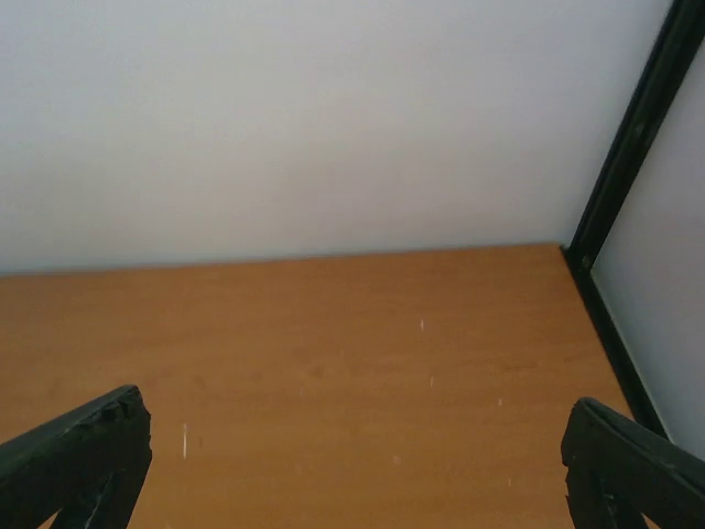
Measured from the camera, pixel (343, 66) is 45.0 cm away.
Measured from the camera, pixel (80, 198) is 57.8 cm away.
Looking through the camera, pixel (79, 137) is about 50.9 cm away.
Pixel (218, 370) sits 53.7 cm from the camera.
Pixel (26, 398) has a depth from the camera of 53.5 cm.
